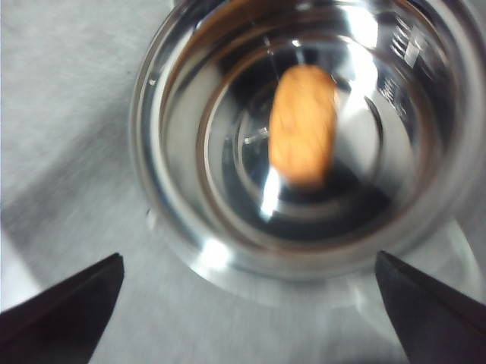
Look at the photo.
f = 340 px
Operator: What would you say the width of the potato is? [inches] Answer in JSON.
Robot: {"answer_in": 2.0}
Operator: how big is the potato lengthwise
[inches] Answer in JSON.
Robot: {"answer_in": 3.8}
